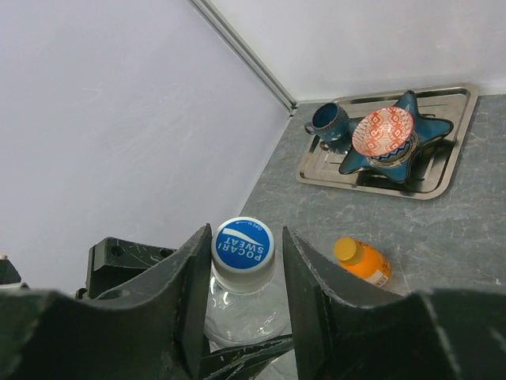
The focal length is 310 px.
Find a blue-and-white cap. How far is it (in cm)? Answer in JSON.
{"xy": [243, 249], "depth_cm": 13.7}
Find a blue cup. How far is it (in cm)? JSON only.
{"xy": [329, 123], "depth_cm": 76.2}
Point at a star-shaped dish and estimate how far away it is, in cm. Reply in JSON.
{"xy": [431, 130], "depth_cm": 57.2}
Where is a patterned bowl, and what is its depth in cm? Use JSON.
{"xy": [380, 138], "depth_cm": 64.7}
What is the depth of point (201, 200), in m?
0.873
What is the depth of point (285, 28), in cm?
72.5
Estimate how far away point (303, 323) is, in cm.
9.0
